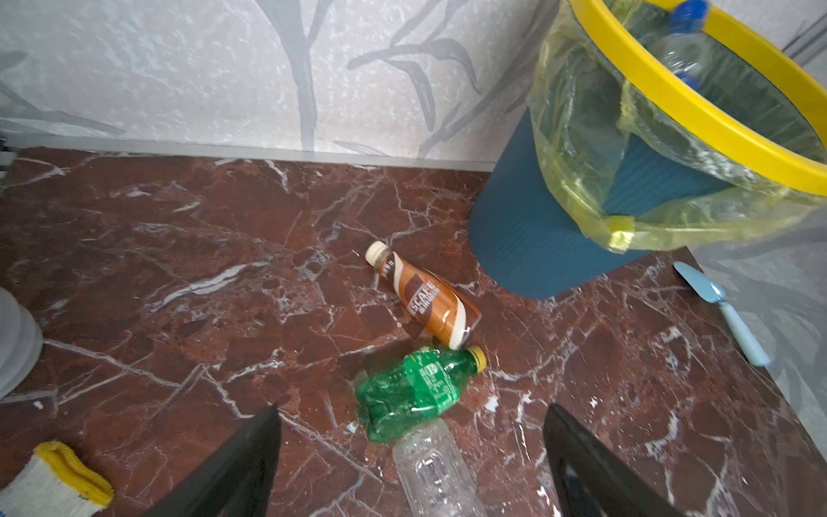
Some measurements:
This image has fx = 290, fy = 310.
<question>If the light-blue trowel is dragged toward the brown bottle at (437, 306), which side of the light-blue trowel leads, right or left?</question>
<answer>left</answer>
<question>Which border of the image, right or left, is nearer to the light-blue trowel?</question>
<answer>right</answer>
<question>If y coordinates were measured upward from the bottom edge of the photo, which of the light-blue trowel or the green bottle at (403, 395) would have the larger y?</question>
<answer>the light-blue trowel</answer>
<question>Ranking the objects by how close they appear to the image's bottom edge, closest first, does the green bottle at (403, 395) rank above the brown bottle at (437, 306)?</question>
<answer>yes</answer>
